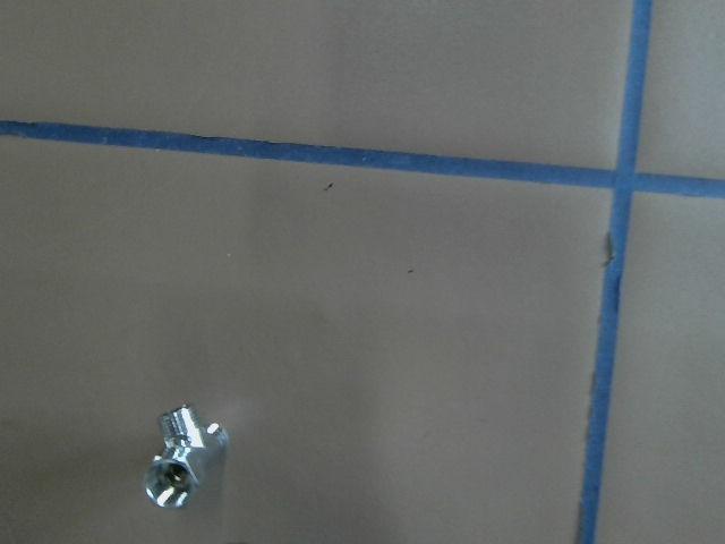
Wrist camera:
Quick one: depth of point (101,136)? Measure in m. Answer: Somewhere near 0.298 m.
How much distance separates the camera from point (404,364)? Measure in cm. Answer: Close to 29.5 cm.
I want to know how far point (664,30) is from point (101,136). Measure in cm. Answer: Around 31.7 cm.
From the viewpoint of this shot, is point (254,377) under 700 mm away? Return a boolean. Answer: true
